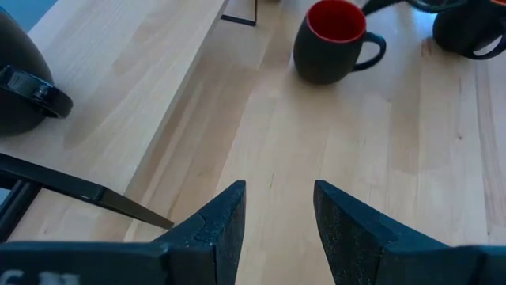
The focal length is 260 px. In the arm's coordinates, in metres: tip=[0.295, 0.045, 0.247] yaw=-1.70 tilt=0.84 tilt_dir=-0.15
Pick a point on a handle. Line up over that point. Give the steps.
Handle: at (24, 84)
Going straight down, the gripper lands at: (258, 252)
Gap right in the image ≈ -0.183 m
Gap up in the image ≈ 0.095 m
Image right, in the arm's axes = (cos(yaw), sin(yaw)) = (cos(-1.70), sin(-1.70)) = (-0.129, -0.992)
Image up, in the arm's axes = (-sin(yaw), cos(yaw)) = (0.992, -0.129)
Move = gap right × image right + gap up × image up = -0.183 × (-0.129, -0.992) + 0.095 × (0.992, -0.129) = (0.118, 0.169) m
Goal = tip + move = (0.295, 0.045) + (0.118, 0.169) = (0.413, 0.214) m
Length of the move = √(0.118² + 0.169²) = 0.206 m
Already lined up (within 0.02 m)? 0.206 ≥ 0.02, so no
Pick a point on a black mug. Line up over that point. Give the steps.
Black mug: at (34, 101)
Going straight down, the gripper lands at: (258, 252)
Gap right in the image ≈ -0.180 m
Gap up in the image ≈ 0.087 m
Image right, in the arm's axes = (cos(yaw), sin(yaw)) = (cos(-1.70), sin(-1.70)) = (-0.129, -0.992)
Image up, in the arm's axes = (-sin(yaw), cos(yaw)) = (0.992, -0.129)
Move = gap right × image right + gap up × image up = -0.180 × (-0.129, -0.992) + 0.087 × (0.992, -0.129) = (0.110, 0.167) m
Goal = tip + move = (0.295, 0.045) + (0.110, 0.167) = (0.405, 0.212) m
Length of the move = √(0.110² + 0.167²) = 0.200 m
Already lined up (within 0.02 m)? 0.200 ≥ 0.02, so no
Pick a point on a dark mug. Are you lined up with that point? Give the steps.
Dark mug: at (329, 62)
Going straight down, the gripper lands at: (258, 252)
Gap right in the image ≈ 0.102 m
Gap up in the image ≈ 0.249 m
Image right, in the arm's axes = (cos(yaw), sin(yaw)) = (cos(-1.70), sin(-1.70)) = (-0.129, -0.992)
Image up, in the arm's axes = (-sin(yaw), cos(yaw)) = (0.992, -0.129)
Move = gap right × image right + gap up × image up = 0.102 × (-0.129, -0.992) + 0.249 × (0.992, -0.129) = (0.234, -0.133) m
Goal = tip + move = (0.295, 0.045) + (0.234, -0.133) = (0.529, -0.088) m
Length of the move = √(0.234² + (-0.133)²) = 0.269 m
Lined up (within 0.02 m)? 0.269 ≥ 0.02, so no
